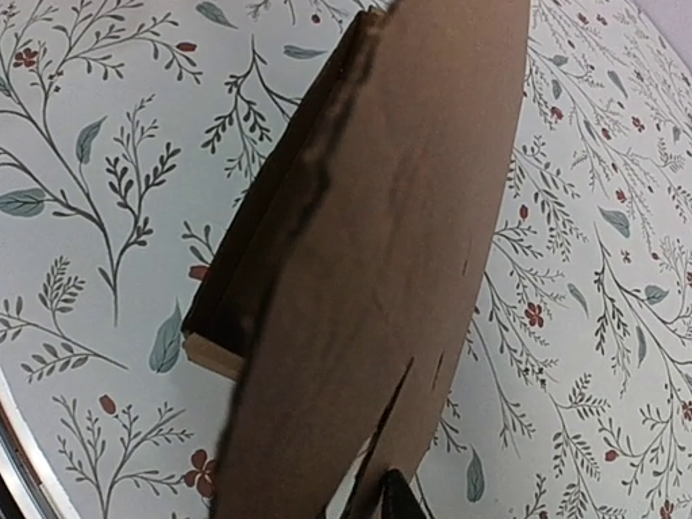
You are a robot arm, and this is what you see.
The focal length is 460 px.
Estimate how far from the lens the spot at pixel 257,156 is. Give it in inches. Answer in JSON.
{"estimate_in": 8.7}

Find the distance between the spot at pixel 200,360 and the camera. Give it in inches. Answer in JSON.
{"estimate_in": 6.8}

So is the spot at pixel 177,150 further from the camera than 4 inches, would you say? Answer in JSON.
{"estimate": true}

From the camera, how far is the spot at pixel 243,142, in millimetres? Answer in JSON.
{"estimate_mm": 222}

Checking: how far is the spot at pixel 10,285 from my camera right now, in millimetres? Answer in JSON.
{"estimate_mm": 167}

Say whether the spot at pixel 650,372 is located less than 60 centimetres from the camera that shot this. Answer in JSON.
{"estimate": true}

